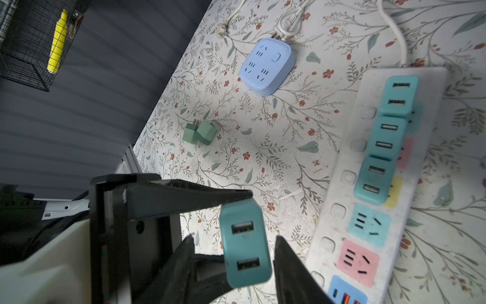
Q1. Does the teal plug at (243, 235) fall short of being as close to the camera as the white power strip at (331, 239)?
A1. no

Q2. With equal real widths, which would appear narrower in the image: the teal plug or the white power strip?
A2. the white power strip

Q3. Going left to right through the image, is the teal plug the first of the teal plug and the teal socket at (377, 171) you would count?
A3. yes

Q4. If the camera image were accidentally flipped horizontally twice, which side of the gripper would the teal socket be on, right or left?
A4. right

Q5. Which half of a non-mirrored copy of this photo contains the white power strip, right or left?
A5. right

Q6. If the white power strip were mistakenly moved to exactly where the teal plug is, would it shift to the left or right?
A6. left

